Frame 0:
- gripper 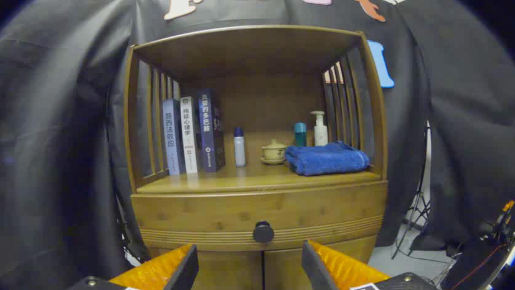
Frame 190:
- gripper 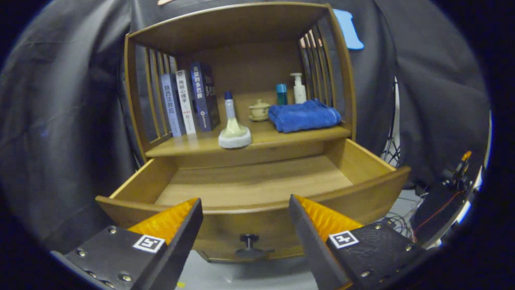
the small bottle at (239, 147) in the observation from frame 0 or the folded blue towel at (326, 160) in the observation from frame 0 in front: the folded blue towel
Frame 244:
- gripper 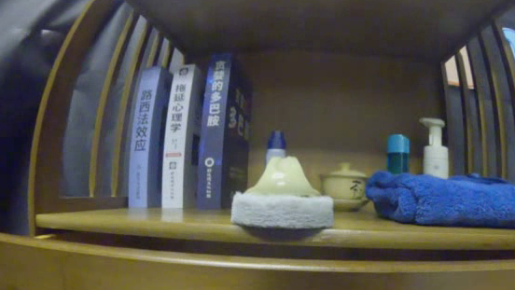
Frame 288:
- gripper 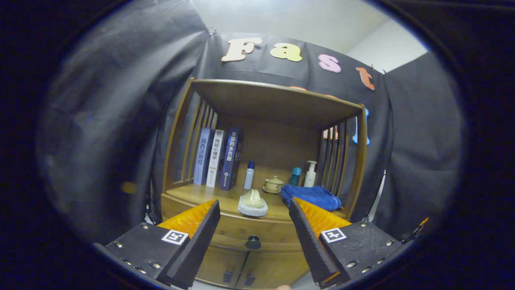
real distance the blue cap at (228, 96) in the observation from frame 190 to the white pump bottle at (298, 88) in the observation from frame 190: 26.2 cm
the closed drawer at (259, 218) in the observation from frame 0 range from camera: 35.6 cm
